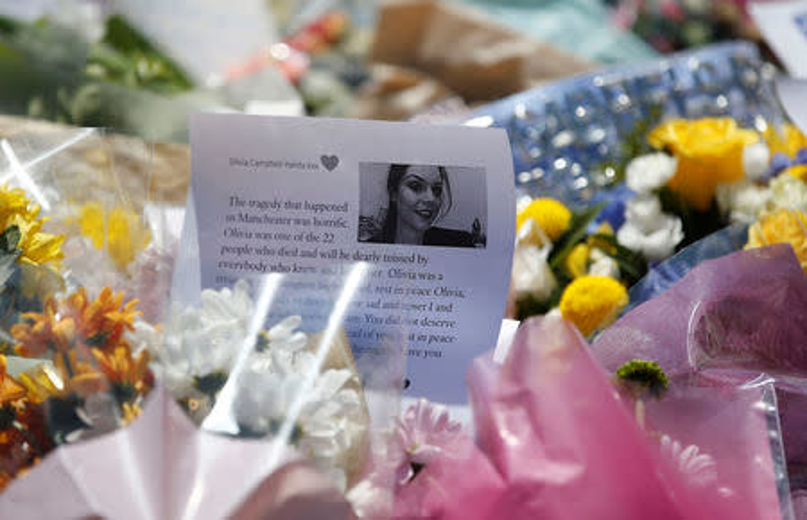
Tell me how far into the scene the orange flower at (76, 323) sits, measured from the camera. About 0.576 metres.
Tell me how far into the scene the photograph of girl on card at (422, 205) sits, measured from the camera. About 0.622 metres.
Tell me how far into the scene the white paper card at (366, 221) sits, measured from the camera. About 0.628 metres.
Tell me how far into the scene the white daisy at (198, 343) sits, measured from the camera. About 0.563 metres.
Tell me how far into the scene point (92, 420) sits, measured from the camera. About 0.542 metres.
Tell me how far into the scene point (463, 429) sits, measured from the camera. About 0.583 metres.
